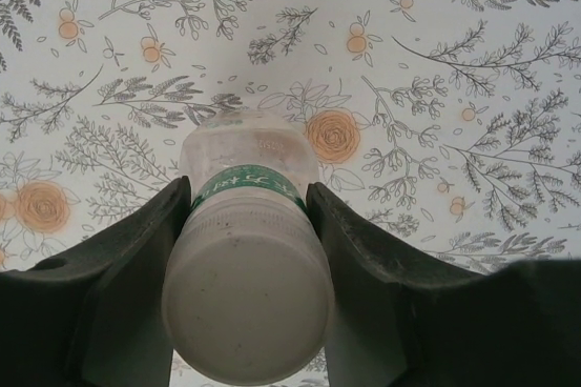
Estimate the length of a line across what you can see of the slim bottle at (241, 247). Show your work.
True span ≈ 3.7 cm
Edges: (177, 239), (325, 258)
Span in the image = √((325 - 177)² + (258 - 239)²) = 149 px
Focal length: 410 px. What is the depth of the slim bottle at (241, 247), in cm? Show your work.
Distance = focal length × true span / span in the image = 410 × 3.7 / 149 = 10.2 cm
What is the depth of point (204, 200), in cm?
12.2
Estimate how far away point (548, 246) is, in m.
0.307
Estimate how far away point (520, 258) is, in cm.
30.8
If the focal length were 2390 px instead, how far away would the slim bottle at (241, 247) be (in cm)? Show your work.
Distance = focal length × true span / span in the image = 2390 × 3.7 / 149 = 59.3 cm
